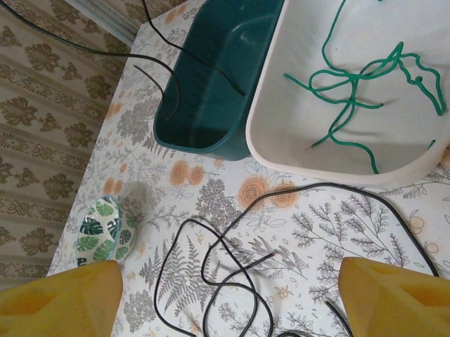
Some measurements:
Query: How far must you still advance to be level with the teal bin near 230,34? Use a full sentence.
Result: For the fingertips to be even with the teal bin near 230,34, the arm must advance 413 mm.
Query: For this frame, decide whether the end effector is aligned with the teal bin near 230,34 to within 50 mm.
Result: no
